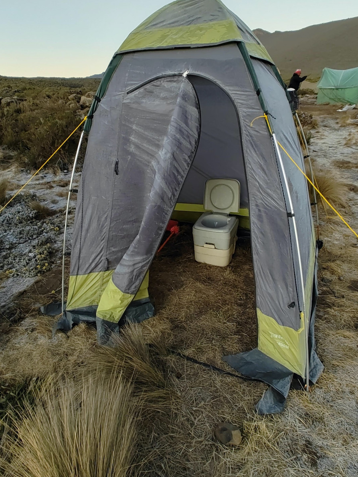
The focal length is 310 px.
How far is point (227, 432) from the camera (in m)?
1.79
